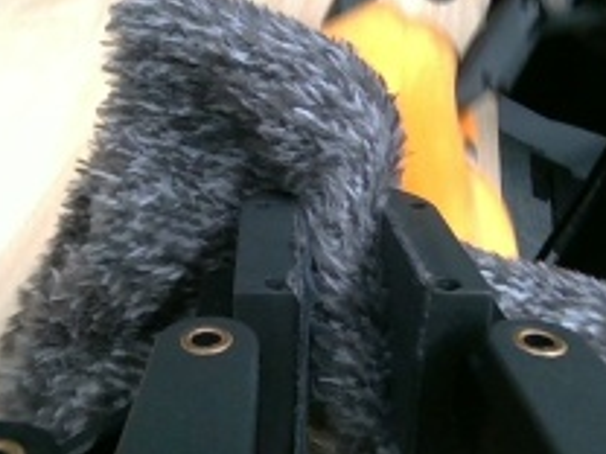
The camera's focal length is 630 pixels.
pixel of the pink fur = not in the image
